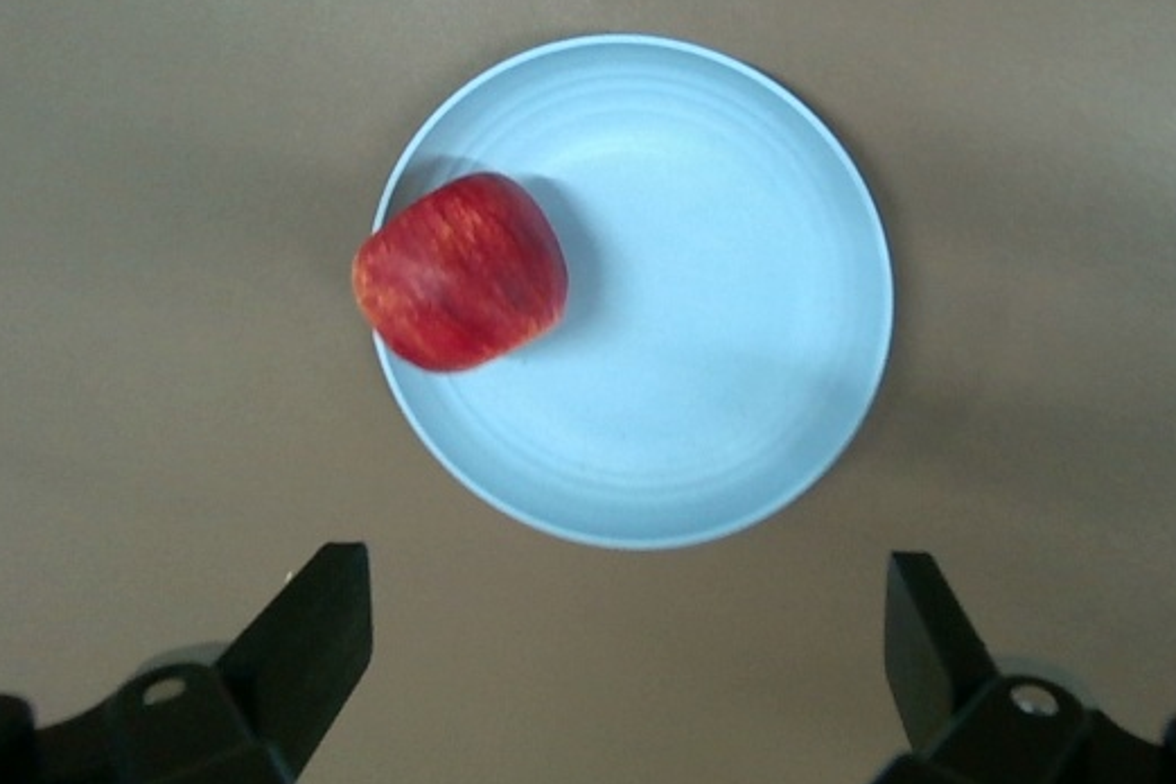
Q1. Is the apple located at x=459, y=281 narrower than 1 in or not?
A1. No.

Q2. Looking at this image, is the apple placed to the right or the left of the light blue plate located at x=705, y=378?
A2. left

